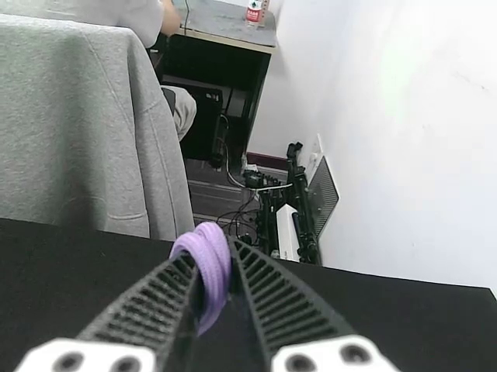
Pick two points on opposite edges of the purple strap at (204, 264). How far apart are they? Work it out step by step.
True size ≈ 2.9 cm
Opposite edges: (192, 232), (221, 310)
Apparent size = √((221 - 192)² + (310 - 232)²) = 83 px
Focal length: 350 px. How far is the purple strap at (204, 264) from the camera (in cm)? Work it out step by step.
Depth = focal length · true size / apparent size = 350 · 2.9 / 83 = 12.2 cm
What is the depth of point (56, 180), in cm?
63.0
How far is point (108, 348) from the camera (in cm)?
7.9
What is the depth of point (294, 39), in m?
1.658
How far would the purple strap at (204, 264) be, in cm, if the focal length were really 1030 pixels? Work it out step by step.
Depth = focal length · true size / apparent size = 1030 · 2.9 / 83 = 36.0 cm
